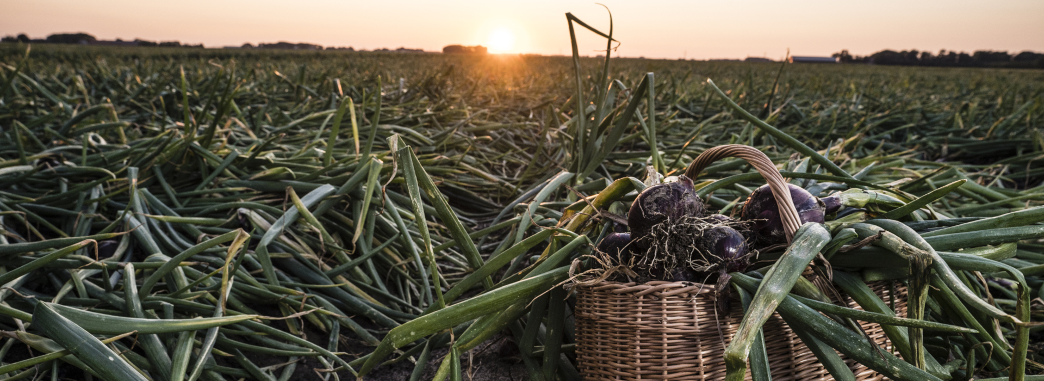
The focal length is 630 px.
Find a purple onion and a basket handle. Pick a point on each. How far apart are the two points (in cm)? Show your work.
Purple onion: pixel (663, 206), depth ≈ 63.2 cm
Basket handle: pixel (762, 169), depth ≈ 63.0 cm
Gap across the image ≈ 10.5 cm
Depth gap = 63.2 - 63.0 = 0.2 cm
Total distance = √(gap across the image² + depth gap²) = √(10.5² + 0.2²) = 10.5 cm
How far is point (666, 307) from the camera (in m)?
0.59
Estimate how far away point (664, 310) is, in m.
0.59
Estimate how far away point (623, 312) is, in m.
0.61
